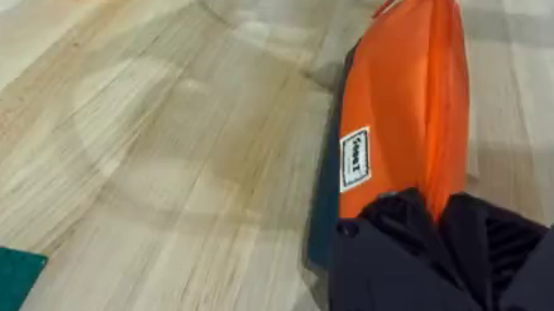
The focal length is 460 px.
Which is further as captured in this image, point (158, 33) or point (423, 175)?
point (158, 33)

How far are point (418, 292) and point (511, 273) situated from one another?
0.026m

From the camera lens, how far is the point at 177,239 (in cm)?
25.1

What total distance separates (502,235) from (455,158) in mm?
94

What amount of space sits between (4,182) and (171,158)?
8.7 centimetres

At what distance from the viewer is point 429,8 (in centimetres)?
27.5

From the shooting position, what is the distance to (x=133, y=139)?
294 mm

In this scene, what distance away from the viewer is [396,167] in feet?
0.724

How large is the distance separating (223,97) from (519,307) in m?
0.263

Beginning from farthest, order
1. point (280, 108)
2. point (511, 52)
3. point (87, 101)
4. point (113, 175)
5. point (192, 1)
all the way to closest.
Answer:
1. point (511, 52)
2. point (192, 1)
3. point (280, 108)
4. point (87, 101)
5. point (113, 175)

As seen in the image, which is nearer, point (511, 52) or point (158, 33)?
point (158, 33)

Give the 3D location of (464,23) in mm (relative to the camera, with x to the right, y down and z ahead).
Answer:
(196, -138, 468)

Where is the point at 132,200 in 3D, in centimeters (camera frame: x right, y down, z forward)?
(-8.0, 2.5, 26.4)

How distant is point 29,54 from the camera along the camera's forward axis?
332mm

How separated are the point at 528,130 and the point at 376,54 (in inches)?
6.66

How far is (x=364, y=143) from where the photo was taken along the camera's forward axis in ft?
0.813

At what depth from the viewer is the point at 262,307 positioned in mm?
231

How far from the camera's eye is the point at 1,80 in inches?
12.30

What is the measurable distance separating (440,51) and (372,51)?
63 millimetres

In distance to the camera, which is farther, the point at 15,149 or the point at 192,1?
the point at 192,1

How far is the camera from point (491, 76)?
0.408 meters

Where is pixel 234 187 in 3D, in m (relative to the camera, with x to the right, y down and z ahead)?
(-0.025, 0.019, 0.280)

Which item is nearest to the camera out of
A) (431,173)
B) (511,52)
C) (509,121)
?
(431,173)
